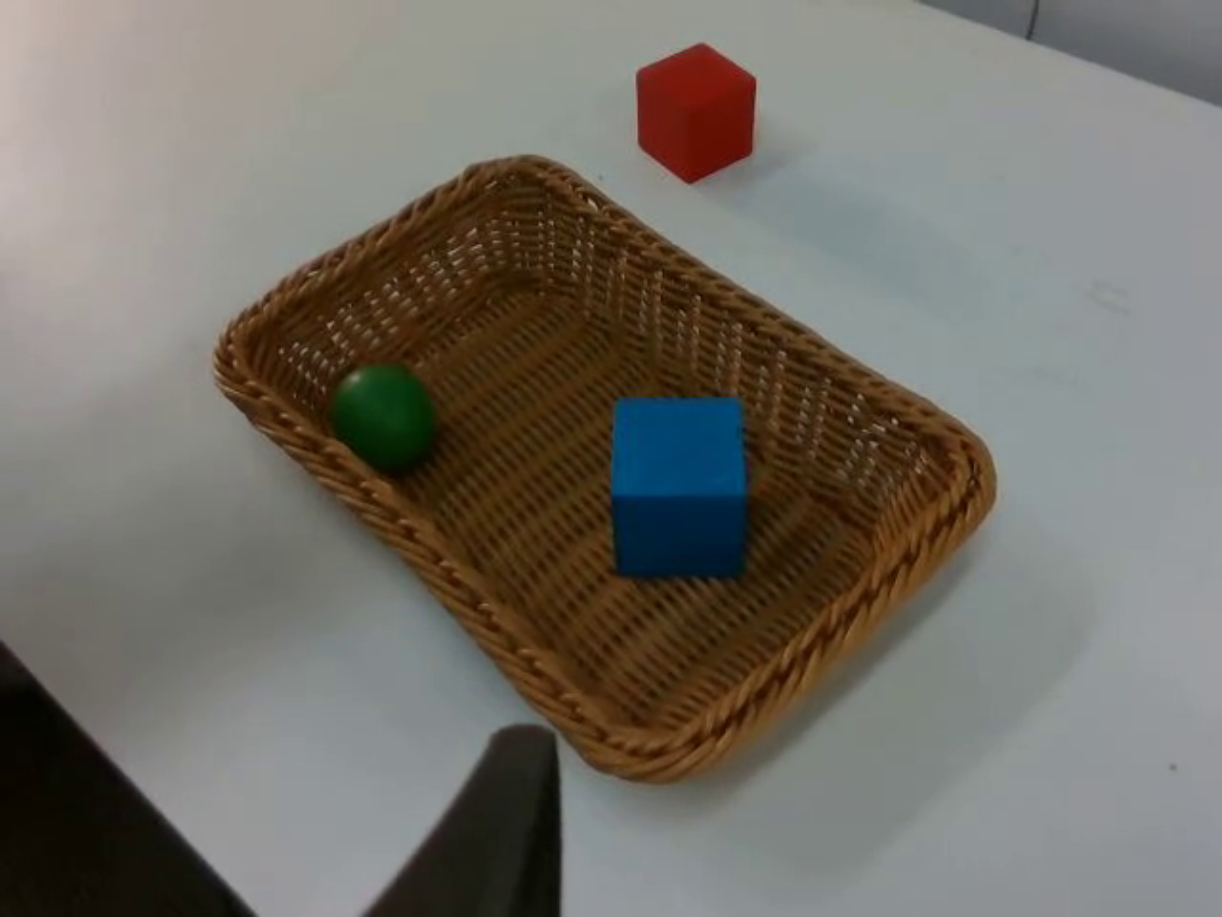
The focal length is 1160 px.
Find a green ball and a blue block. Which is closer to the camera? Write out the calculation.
Green ball: pixel (384, 419), depth ~ 47.9 cm
Blue block: pixel (676, 449), depth ~ 43.3 cm
Depths: 43.3 < 47.9
Closer: blue block
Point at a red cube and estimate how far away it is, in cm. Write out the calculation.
Position in the image: (694, 96)
Endpoints: (695, 46), (695, 180)
Size in pixels = 180 - 46 = 134 px
True size ~ 7.5 cm
Depth = focal length * true size / size in pixels = 1160 * 7.5 / 134 = 64.9 cm
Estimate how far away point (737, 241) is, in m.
0.62
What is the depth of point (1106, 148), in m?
0.66
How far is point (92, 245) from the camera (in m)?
0.63
